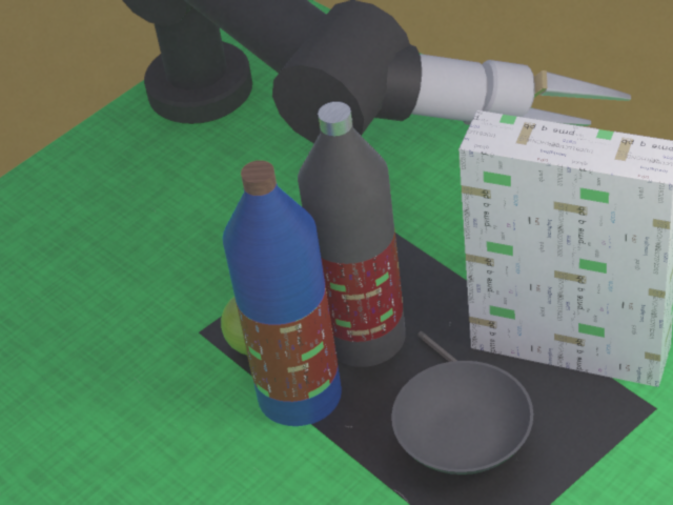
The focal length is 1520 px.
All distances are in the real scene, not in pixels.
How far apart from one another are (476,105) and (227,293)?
354mm

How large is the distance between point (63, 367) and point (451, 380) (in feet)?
1.39

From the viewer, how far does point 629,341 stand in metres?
1.50

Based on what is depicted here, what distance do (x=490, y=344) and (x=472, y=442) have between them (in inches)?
4.81

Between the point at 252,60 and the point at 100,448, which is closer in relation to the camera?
the point at 100,448

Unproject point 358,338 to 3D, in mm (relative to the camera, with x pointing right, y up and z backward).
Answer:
(22, -88, -1562)

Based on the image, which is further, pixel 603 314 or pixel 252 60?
pixel 252 60

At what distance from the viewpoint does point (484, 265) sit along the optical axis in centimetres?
149.8

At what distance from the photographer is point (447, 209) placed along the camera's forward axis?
174.8cm

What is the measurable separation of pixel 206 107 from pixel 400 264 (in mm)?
357

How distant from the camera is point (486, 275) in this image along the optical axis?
1.51m

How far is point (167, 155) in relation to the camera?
6.128ft

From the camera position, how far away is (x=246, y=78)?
6.262 feet

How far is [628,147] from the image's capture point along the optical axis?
4.512ft

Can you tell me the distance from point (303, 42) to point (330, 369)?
329 millimetres

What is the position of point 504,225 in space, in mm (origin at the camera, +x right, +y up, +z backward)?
(160, 26, -1449)

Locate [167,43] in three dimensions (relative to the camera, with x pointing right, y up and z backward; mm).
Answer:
(-206, 255, -1854)

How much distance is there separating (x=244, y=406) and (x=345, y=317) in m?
0.14

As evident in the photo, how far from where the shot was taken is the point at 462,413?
5.022ft

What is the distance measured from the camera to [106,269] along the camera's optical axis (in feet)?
5.70
